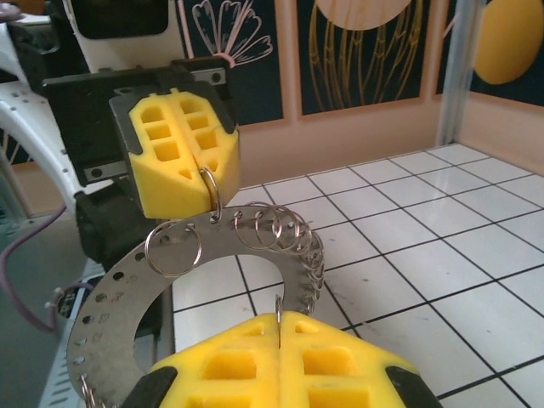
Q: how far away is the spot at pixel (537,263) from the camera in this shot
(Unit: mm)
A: 439 millimeters.
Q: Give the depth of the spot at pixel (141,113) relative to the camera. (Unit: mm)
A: 155 millimeters.
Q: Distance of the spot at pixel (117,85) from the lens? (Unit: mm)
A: 169 millimeters.
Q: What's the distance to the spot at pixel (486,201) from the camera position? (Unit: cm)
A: 58.2 centimeters.
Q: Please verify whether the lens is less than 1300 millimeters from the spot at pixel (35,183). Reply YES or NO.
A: YES.
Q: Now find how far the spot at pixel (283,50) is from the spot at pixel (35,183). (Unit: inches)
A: 22.6 inches.
